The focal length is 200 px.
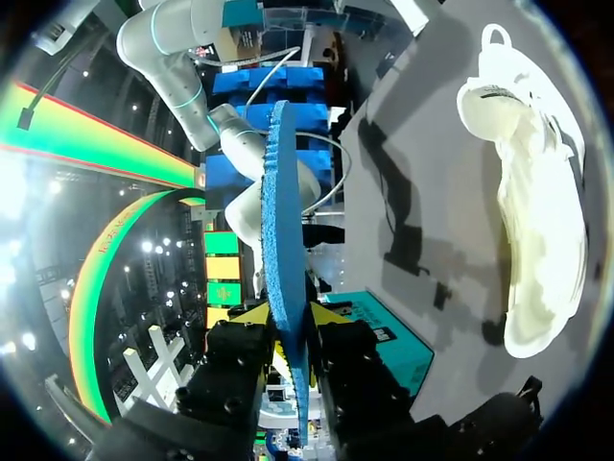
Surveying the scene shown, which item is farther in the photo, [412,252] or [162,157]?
[162,157]

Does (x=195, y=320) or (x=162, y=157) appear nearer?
(x=162, y=157)

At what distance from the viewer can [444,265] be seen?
0.273 metres

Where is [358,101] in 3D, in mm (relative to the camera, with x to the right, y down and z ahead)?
(787, -1691, 2227)

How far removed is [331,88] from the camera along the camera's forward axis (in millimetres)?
2461

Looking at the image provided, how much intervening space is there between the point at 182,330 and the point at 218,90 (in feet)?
22.245

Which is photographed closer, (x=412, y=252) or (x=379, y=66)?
(x=412, y=252)

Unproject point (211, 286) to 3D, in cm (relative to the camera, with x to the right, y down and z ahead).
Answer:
(-299.5, 198.0, 632.9)

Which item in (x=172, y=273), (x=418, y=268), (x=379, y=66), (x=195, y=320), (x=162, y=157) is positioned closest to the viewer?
(x=418, y=268)

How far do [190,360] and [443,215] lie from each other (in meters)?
7.978

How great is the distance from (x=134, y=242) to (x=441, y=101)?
5.622 meters

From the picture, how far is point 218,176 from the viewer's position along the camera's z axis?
6.650ft

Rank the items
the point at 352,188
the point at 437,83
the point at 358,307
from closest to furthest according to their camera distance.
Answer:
the point at 437,83
the point at 358,307
the point at 352,188

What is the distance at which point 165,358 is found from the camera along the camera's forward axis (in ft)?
12.628

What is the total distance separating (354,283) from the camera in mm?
751

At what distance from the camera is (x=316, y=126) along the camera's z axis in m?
2.219

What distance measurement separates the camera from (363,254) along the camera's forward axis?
0.661m

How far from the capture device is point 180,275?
5674mm

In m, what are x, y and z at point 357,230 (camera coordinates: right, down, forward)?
(0.211, 0.004, 0.715)

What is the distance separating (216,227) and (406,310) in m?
6.826

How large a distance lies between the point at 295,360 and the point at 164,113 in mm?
6934

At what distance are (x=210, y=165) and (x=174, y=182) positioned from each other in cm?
380.0

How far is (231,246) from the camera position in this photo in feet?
20.996
